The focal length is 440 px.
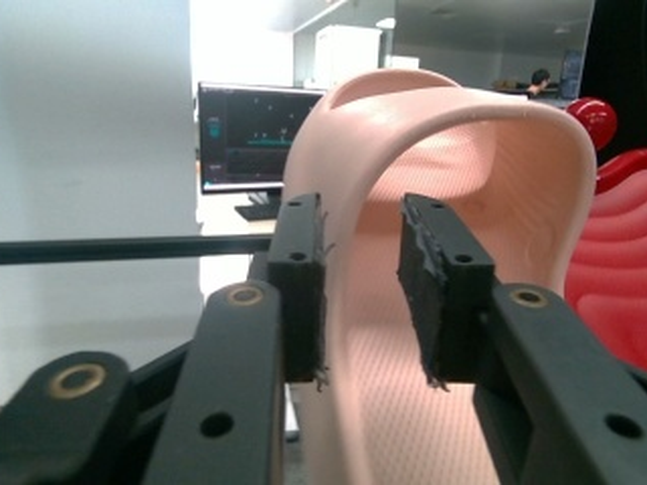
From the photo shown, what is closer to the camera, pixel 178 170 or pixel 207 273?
pixel 178 170

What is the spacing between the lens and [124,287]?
1527mm

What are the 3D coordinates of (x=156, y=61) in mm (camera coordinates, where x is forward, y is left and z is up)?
(1348, 509, 553)

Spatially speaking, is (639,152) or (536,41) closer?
(639,152)

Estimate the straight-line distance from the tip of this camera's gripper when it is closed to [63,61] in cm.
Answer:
148.4

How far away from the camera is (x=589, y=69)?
4.101 ft

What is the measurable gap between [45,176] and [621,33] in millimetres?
1709

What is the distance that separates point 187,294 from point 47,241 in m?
0.721

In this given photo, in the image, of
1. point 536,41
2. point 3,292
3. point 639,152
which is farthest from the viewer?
point 536,41

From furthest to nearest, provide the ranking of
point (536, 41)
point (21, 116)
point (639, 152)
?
1. point (536, 41)
2. point (21, 116)
3. point (639, 152)

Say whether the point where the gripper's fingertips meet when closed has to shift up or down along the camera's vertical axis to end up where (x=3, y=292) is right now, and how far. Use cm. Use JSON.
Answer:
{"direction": "down", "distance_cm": 15.6}

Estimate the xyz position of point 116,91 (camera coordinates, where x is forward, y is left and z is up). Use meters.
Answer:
(1.338, 0.626, 0.456)

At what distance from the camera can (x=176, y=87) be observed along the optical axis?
54.56 inches

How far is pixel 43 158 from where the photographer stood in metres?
1.327

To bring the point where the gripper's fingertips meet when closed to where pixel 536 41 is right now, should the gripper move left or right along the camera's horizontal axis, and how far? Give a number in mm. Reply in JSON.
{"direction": "right", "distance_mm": 2142}

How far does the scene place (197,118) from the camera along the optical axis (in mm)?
1433

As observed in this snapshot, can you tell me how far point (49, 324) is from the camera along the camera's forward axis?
1.483 metres

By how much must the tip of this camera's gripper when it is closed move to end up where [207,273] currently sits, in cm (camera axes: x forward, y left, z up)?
(150.5, 43.6, -11.3)

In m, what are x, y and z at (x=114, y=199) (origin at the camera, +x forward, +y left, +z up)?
(1.420, 0.670, 0.139)

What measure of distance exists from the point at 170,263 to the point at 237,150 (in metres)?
0.460

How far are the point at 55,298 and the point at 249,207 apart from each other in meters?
0.708

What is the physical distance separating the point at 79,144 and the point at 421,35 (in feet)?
14.224

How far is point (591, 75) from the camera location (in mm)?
1253

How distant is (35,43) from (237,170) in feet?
2.180

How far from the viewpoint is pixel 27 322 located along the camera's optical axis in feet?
4.794

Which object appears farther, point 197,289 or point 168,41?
point 197,289

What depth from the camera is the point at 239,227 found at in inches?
54.55
